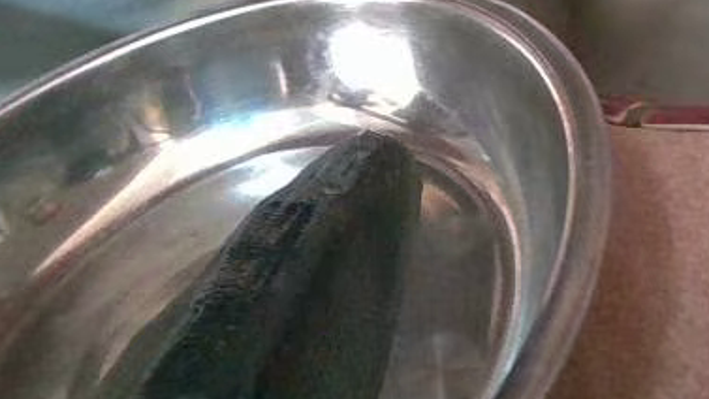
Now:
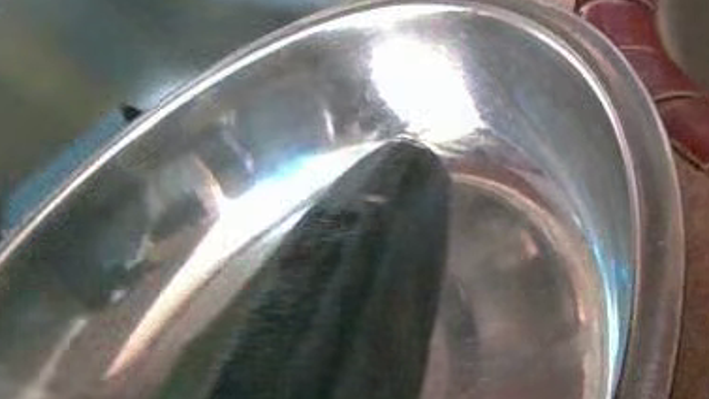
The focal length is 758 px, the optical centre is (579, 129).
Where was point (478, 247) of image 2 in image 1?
hidden
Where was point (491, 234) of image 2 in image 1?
hidden
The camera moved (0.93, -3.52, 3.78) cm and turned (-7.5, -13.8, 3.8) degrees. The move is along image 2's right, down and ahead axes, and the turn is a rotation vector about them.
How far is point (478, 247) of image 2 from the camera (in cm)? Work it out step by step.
In image 1: hidden, so can't triangulate
Estimated depth ≈ 15.0 cm
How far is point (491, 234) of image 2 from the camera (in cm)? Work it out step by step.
In image 1: hidden, so can't triangulate
Estimated depth ≈ 15.0 cm
